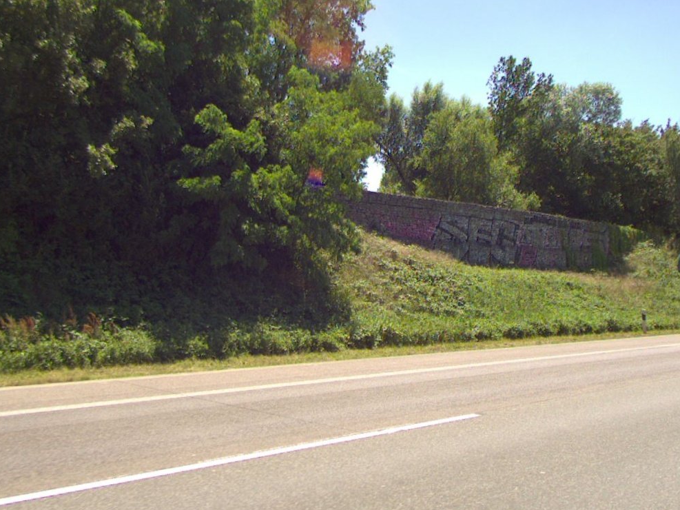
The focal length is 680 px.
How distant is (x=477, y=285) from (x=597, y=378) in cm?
1616

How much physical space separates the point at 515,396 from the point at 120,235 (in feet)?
39.3

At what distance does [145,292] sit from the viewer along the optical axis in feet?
59.8

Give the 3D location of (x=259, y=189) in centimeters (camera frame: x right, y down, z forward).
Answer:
(-231, -178, 1939)

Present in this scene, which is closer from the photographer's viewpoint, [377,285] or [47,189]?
[47,189]

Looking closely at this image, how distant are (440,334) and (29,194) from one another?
12.9 m

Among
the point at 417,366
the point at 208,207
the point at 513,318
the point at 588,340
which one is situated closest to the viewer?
the point at 417,366

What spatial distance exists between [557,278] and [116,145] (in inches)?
947

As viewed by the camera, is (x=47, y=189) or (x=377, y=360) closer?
(x=377, y=360)

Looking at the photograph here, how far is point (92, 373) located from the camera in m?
12.5

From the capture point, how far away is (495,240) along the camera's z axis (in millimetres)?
36523

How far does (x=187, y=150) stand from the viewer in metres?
19.1

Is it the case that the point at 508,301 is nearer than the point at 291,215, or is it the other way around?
the point at 291,215

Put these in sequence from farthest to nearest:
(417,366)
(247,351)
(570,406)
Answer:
(247,351)
(417,366)
(570,406)

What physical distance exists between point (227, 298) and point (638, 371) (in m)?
11.2

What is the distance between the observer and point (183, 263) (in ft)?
65.6

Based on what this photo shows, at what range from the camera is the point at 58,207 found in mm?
16904

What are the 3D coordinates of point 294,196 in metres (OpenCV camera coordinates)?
(-1.63, -2.00, 24.35)

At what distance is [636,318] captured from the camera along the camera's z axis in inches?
1258

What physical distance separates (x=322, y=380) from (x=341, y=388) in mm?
1099

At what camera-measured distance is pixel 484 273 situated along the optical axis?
102ft

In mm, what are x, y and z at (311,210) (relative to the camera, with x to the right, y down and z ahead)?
(-995, -1444, 23441)

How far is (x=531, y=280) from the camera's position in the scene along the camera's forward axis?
33163 millimetres
